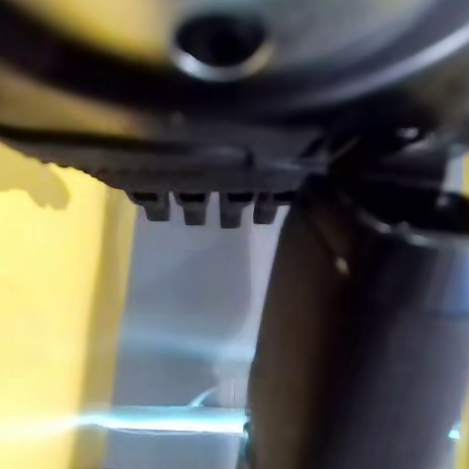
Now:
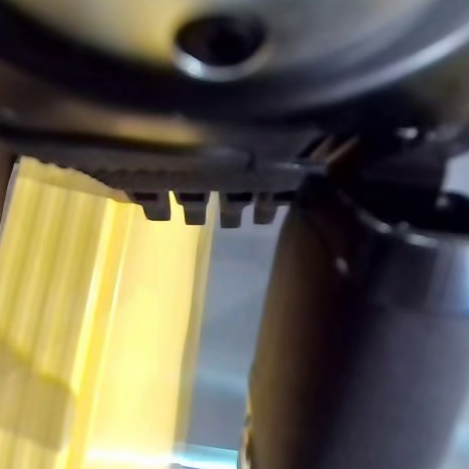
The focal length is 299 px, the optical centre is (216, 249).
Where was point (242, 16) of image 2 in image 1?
on the gripper
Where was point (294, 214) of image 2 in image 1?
on the gripper
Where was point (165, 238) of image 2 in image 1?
hidden
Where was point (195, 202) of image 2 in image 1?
on the gripper
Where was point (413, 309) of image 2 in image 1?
on the gripper
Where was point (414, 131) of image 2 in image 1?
on the gripper
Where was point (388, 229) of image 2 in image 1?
on the gripper
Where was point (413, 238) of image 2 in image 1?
on the gripper
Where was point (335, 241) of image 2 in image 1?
on the gripper
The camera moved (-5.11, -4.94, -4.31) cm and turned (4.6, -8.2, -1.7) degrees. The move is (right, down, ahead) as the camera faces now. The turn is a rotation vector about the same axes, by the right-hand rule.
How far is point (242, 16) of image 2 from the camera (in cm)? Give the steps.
In image 1: it moves with the camera, so can't triangulate
Depth by eye ≈ 3.8 cm
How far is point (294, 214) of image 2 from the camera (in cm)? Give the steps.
In image 1: it moves with the camera, so can't triangulate
Depth by eye ≈ 6.2 cm
